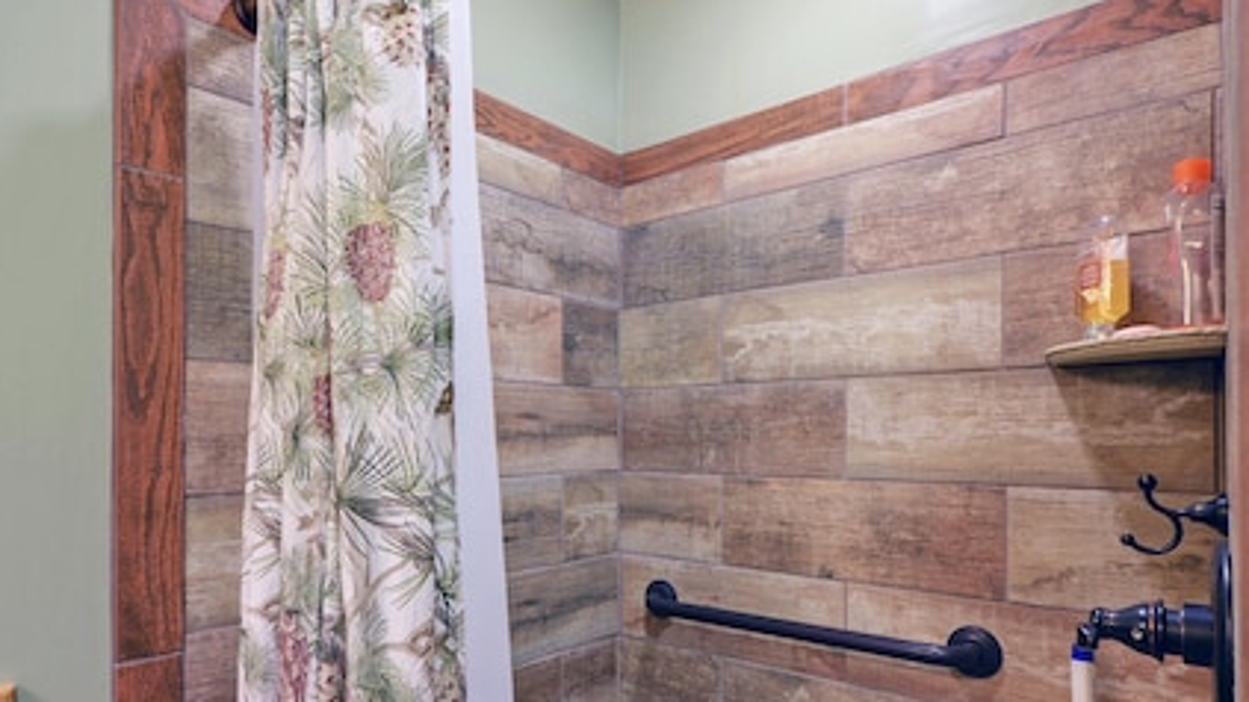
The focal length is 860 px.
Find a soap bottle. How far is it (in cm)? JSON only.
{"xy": [1197, 243], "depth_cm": 92.0}
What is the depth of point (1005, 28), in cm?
106.4
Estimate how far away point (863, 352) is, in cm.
116.8
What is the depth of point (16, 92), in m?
0.815
